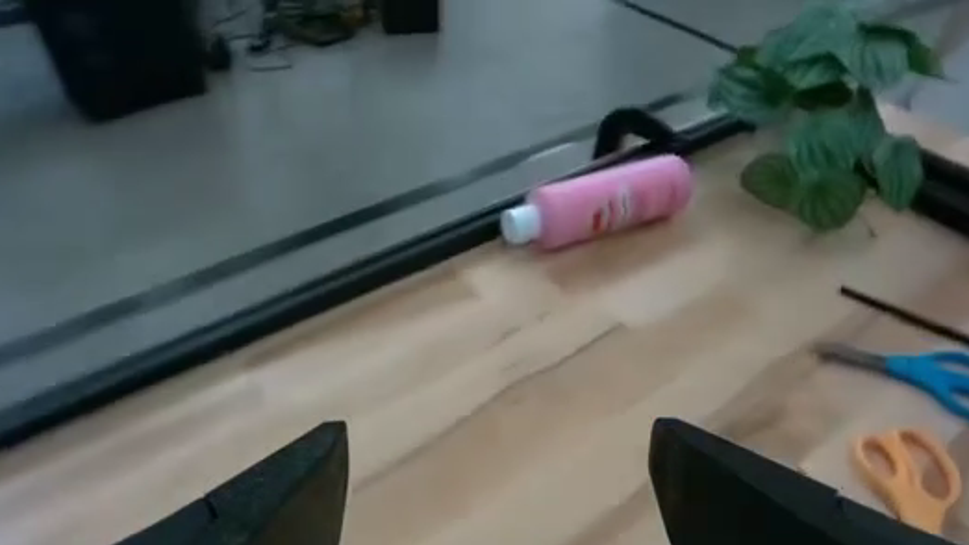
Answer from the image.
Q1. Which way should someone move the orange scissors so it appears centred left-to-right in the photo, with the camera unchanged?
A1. Left

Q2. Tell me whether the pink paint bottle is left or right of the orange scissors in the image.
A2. Left

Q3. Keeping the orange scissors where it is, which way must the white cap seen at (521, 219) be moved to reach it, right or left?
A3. Right

